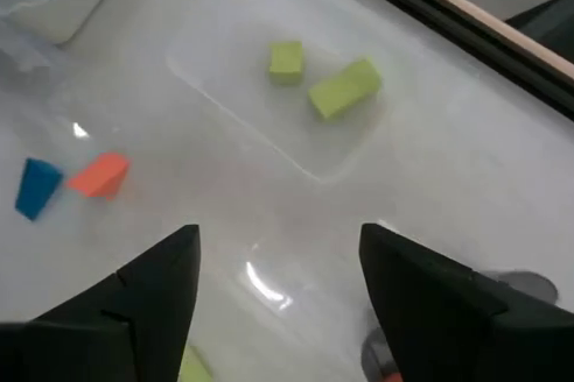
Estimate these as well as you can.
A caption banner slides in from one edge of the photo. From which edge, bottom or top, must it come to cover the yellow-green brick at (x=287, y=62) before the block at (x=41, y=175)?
top
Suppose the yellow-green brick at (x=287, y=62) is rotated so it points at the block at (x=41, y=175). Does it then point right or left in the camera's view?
left
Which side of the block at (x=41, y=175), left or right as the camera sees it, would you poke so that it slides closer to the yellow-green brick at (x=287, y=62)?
left
